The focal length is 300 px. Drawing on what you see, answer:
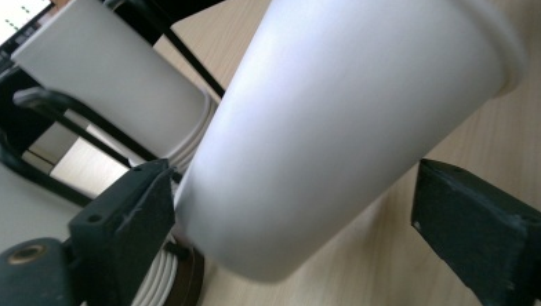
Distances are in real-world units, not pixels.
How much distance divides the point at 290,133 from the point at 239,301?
0.124 metres

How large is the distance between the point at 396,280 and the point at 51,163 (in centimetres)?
161.7

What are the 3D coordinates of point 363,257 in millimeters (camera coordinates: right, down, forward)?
(46, 52, 150)

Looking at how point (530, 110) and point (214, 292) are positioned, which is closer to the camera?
point (530, 110)

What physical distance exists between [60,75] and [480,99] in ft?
0.594

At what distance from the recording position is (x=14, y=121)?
0.809 metres

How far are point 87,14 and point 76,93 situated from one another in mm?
41

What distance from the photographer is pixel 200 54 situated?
1.401ft

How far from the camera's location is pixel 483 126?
0.159m

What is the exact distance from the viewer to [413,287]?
131 mm

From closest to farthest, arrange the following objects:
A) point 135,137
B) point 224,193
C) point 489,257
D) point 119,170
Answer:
point 489,257 → point 224,193 → point 135,137 → point 119,170

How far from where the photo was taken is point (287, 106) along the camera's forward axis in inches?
3.38

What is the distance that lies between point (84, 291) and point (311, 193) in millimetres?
63

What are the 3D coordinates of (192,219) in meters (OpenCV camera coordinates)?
(-0.030, 0.025, 0.112)

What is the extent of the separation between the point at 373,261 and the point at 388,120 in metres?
0.091

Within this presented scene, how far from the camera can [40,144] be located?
4.308 feet

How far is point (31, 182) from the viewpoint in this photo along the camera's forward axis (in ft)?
0.412

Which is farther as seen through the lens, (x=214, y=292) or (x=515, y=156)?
(x=214, y=292)

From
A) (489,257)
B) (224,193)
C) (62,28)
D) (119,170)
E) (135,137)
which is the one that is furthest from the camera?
(119,170)

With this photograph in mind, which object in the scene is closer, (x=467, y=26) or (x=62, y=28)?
(x=467, y=26)

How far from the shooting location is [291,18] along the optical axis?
0.084m

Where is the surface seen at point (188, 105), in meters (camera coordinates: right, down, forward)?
(-0.053, -0.031, 0.193)

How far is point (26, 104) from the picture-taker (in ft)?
0.469
